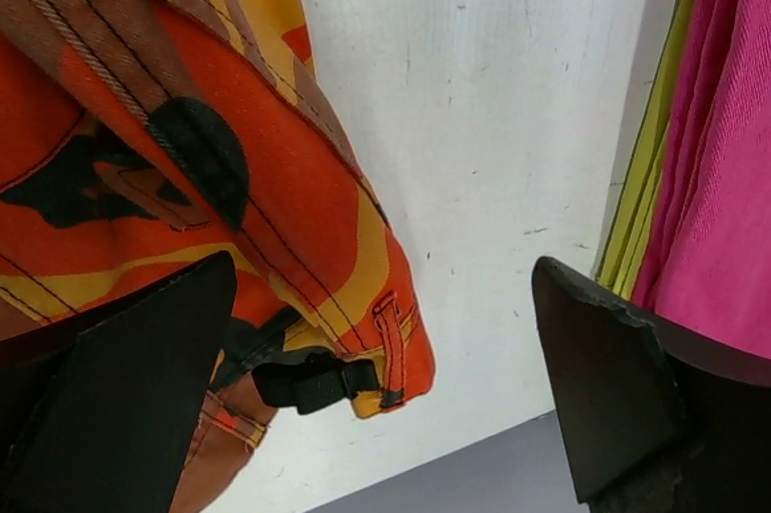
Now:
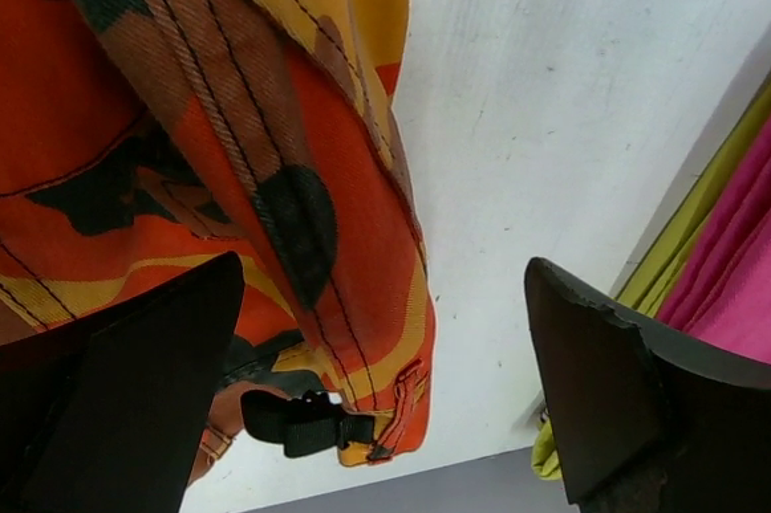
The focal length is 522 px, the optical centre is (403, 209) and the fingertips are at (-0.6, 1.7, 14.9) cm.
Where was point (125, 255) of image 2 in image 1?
[108, 249]
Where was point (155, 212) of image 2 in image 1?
[133, 213]
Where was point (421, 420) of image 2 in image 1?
[423, 360]
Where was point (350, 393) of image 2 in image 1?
[329, 329]
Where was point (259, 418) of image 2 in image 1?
[272, 387]
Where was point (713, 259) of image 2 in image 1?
[683, 155]
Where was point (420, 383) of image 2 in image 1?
[405, 319]
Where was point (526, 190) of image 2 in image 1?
[479, 130]
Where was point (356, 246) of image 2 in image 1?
[270, 169]
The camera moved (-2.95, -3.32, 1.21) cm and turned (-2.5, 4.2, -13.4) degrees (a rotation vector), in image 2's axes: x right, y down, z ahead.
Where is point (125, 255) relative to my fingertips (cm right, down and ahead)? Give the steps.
Match in image 1: (108, 249)
Lens distortion: small
Corrected for the turn = (108, 249) rotated by (2.5, -4.2, 13.4) degrees = (57, 150)
Disparity in y = 150 - 255 = -105 px
Pixels from centre = 150 - 209 = -59 px
Depth = (focal length * move down - pixels from centre * move ahead) / disparity = (522 * (-3.32) - (-59) * 1.21) / (-105) = (-1733.04 - (-71.39)) / (-105) = -1661.65 / (-105) = 15.8 cm
Right of the camera = (x - centre x) * depth / focal length = (125 - 403) * 15.8 / 522 = -8.4 cm
Down from the camera = (y - centre y) * depth / focal length = (255 - 209) * 15.8 / 522 = 1.4 cm
From the fingertips = (right, down, depth) - fingertips = (-8.4, 1.4, 15.8) - (-0.6, 1.7, 14.9) = (-7.8, -0.3, 0.9) cm
Would the fingertips close on that exact spot? no
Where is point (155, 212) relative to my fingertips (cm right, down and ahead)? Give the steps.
Match in image 1: (133, 213)
Lens distortion: small
Corrected for the turn = (133, 213) rotated by (2.5, -4.2, 13.4) degrees = (91, 120)
Disparity in y = 120 - 212 = -92 px
Pixels from centre = 120 - 209 = -89 px
Depth = (focal length * move down - pixels from centre * move ahead) / disparity = (522 * (-3.32) - (-89) * 1.21) / (-92) = (-1733.04 - (-107.69)) / (-92) = -1625.35 / (-92) = 17.7 cm
Right of the camera = (x - centre x) * depth / focal length = (155 - 403) * 17.7 / 522 = -8.4 cm
Down from the camera = (y - centre y) * depth / focal length = (212 - 209) * 17.7 / 522 = 0.1 cm
From the fingertips = (right, down, depth) - fingertips = (-8.4, 0.1, 17.7) - (-0.6, 1.7, 14.9) = (-7.8, -1.6, 2.8) cm
Would the fingertips close on that exact spot? no
